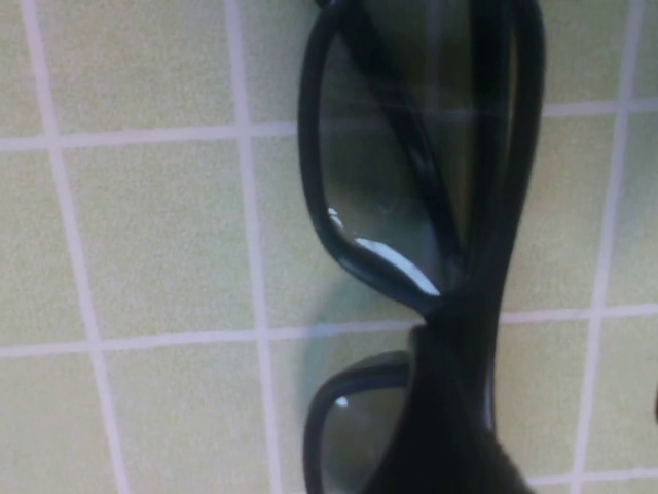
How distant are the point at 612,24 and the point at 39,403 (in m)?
0.164

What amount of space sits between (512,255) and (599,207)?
2.3 centimetres

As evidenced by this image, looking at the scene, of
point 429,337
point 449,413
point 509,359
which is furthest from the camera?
point 509,359

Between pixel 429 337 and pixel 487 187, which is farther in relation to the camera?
pixel 487 187

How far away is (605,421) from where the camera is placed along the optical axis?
0.171 m

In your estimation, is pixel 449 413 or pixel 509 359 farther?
pixel 509 359

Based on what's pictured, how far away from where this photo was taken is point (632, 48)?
13.9 cm

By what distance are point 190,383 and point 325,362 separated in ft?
0.115

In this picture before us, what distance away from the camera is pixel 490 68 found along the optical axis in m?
0.137

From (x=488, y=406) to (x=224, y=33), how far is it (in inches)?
4.40

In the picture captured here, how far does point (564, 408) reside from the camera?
0.169 m

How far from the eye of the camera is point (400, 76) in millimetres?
137

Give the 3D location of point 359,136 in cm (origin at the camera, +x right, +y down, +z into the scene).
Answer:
(0.7, -2.8, 14.1)

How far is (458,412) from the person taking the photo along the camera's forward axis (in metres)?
0.084

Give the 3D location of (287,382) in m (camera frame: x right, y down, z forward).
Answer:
(-0.010, 0.032, 0.163)

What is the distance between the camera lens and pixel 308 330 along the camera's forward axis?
158 mm

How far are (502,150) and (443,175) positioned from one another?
0.046ft

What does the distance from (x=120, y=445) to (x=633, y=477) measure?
0.142 meters

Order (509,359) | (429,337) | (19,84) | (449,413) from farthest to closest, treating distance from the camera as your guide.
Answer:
(509,359), (19,84), (429,337), (449,413)

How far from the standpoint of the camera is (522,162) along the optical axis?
0.468 feet

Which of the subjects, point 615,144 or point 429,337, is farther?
point 615,144

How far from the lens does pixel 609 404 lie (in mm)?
169

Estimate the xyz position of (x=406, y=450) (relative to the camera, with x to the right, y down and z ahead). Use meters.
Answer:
(0.009, 0.023, 0.074)
